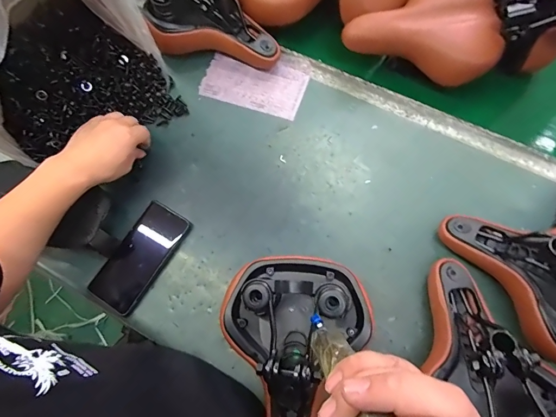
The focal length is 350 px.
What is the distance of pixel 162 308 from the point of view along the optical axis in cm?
50.6

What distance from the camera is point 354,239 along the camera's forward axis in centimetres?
53.5

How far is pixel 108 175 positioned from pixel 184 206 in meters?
0.123

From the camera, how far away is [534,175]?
1.809 ft

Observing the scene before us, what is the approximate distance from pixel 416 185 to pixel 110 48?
55.4 cm

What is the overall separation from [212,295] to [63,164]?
265 mm

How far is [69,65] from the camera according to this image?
563mm

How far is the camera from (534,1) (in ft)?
1.625

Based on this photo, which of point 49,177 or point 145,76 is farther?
point 145,76

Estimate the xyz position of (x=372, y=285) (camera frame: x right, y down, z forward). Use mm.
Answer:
(139, 113, 511)

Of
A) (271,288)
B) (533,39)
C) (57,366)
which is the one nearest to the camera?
(57,366)

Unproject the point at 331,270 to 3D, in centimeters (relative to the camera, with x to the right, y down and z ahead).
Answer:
(7.0, 8.2, 46.0)

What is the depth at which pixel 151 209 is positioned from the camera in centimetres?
54.4

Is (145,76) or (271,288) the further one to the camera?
(145,76)

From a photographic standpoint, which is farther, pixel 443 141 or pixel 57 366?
pixel 443 141

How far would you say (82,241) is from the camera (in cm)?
47.5

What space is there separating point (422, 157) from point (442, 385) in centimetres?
47.8

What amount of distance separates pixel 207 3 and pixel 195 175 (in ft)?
0.918

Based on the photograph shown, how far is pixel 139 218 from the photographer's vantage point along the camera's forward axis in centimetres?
54.3

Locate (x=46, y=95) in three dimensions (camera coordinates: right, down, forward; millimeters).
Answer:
(-360, -176, 544)

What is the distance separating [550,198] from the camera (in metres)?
0.548

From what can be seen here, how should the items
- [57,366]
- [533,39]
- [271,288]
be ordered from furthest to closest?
[533,39], [271,288], [57,366]

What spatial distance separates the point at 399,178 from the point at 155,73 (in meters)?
0.457
